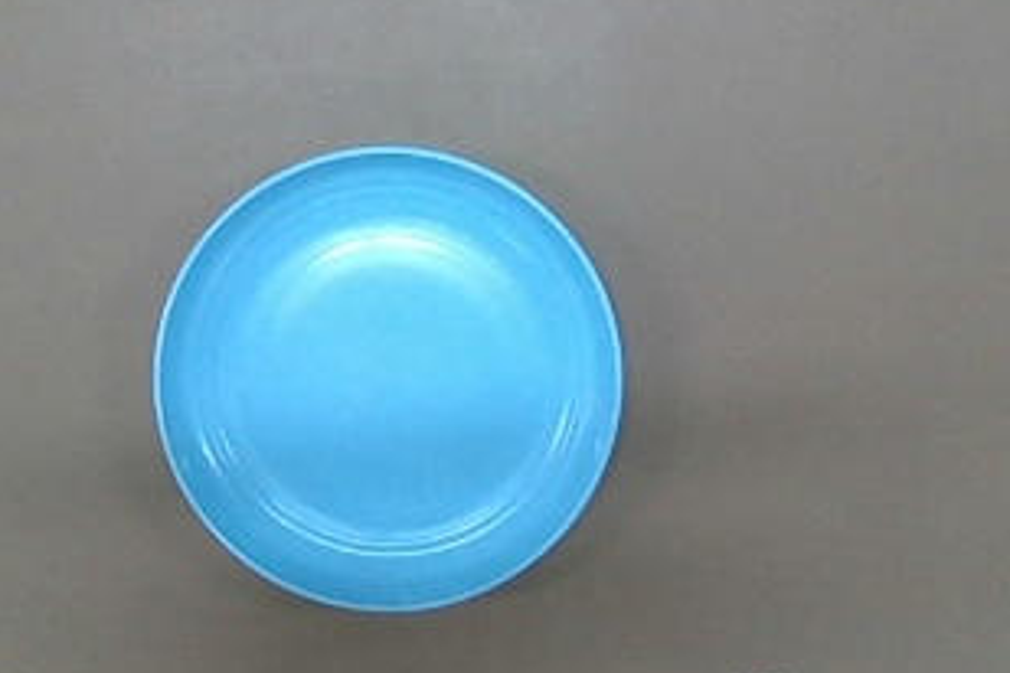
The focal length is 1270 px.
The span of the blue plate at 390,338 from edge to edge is 19.6 cm.
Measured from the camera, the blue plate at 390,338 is 55.2 cm away.
